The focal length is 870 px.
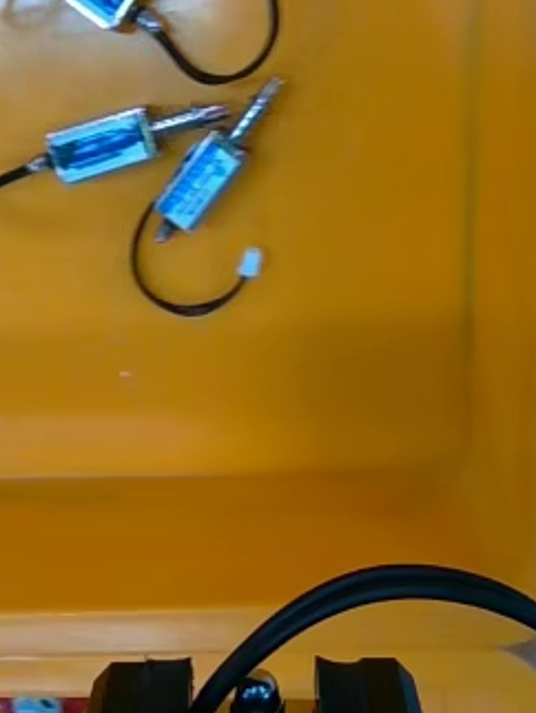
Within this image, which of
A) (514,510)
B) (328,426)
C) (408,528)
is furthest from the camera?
(328,426)

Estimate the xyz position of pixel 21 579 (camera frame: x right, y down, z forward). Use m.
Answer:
(-0.073, 0.065, 0.263)

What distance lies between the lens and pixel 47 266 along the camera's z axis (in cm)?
27.7

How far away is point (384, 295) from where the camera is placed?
27.9 centimetres

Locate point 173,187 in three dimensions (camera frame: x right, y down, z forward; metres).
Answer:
(-0.027, -0.049, 0.250)

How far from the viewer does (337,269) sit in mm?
276

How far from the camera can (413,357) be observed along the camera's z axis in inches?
11.29

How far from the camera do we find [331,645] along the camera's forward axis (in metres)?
0.249

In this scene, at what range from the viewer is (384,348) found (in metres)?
0.286

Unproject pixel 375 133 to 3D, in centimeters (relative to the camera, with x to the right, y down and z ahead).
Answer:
(3.2, -6.7, 25.9)

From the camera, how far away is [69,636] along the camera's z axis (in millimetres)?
251

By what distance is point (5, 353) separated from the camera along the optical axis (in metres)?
0.288

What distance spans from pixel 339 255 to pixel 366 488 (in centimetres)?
8.0

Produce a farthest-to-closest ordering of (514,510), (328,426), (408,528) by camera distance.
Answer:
(328,426)
(408,528)
(514,510)

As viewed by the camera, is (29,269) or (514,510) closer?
(514,510)

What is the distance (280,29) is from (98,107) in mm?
59

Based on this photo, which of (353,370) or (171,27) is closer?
(171,27)

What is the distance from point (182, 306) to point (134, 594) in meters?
0.088

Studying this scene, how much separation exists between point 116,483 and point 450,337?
12.4cm

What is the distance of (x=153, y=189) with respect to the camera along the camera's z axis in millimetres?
266

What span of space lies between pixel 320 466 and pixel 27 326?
0.357 ft

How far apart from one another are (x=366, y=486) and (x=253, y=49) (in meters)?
0.147

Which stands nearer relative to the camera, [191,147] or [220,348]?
[191,147]
